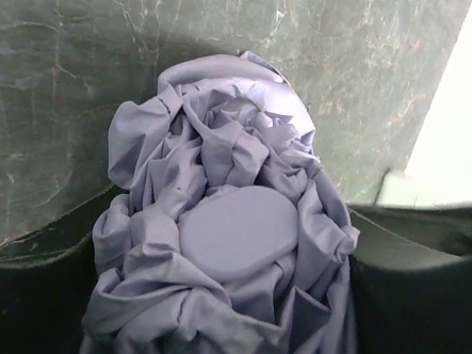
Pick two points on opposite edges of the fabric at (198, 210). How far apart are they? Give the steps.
Physical span ≈ 5.5 cm
Edges: (107, 210), (348, 212)
Apparent span = √((348 − 107)² + (212 − 210)²) = 241 px
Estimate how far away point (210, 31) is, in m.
0.195
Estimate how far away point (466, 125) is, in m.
0.733
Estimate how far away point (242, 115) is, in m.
0.119
